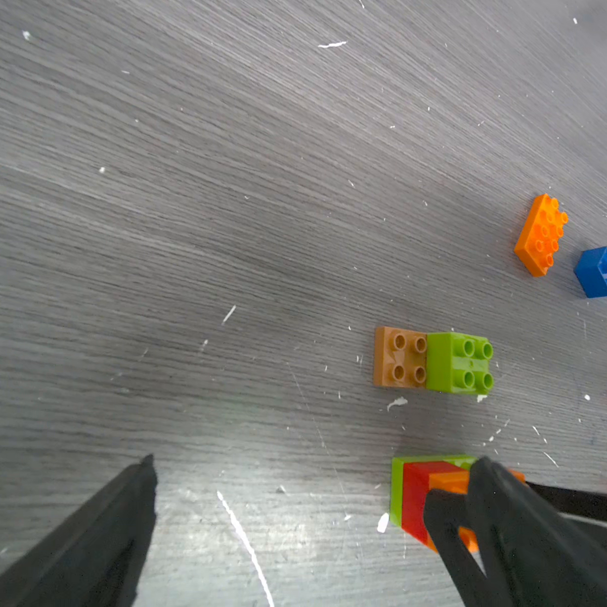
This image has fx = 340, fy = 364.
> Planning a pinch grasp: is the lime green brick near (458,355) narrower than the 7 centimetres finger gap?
Yep
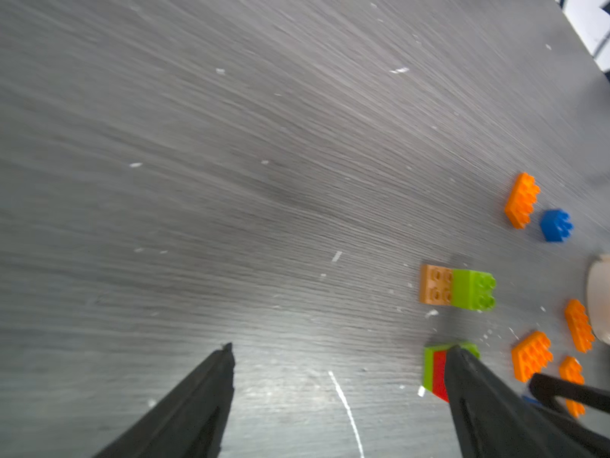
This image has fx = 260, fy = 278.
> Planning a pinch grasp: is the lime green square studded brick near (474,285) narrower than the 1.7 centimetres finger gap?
Nope
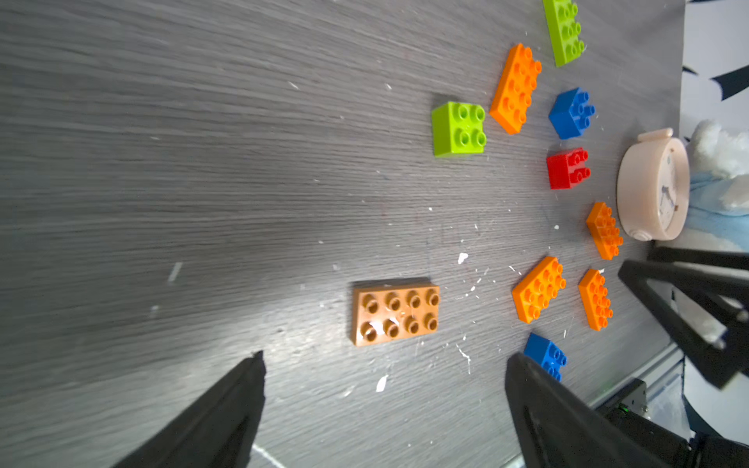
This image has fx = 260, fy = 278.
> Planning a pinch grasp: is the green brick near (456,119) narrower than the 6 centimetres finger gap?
Yep
